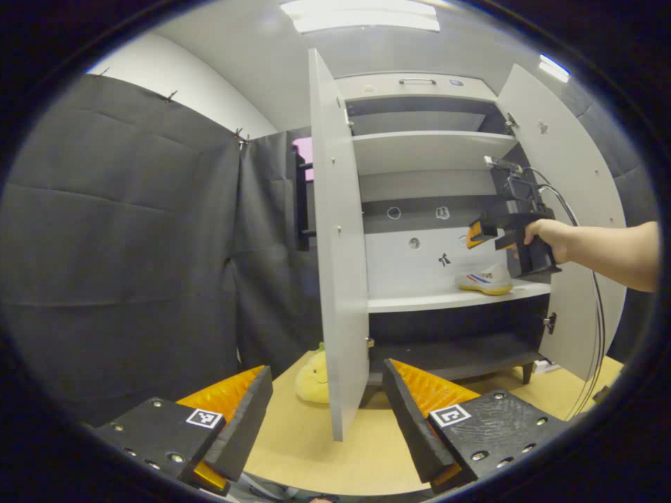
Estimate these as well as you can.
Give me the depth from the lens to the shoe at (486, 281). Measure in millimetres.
~415 millimetres
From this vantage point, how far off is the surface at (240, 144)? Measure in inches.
~46.2 inches
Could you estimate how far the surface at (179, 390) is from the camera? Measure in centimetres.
~65.2 centimetres
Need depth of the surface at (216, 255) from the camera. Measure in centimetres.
~100.6 centimetres
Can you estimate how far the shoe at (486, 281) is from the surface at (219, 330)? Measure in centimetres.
~110.0 centimetres
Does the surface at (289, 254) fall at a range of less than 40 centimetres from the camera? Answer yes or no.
no
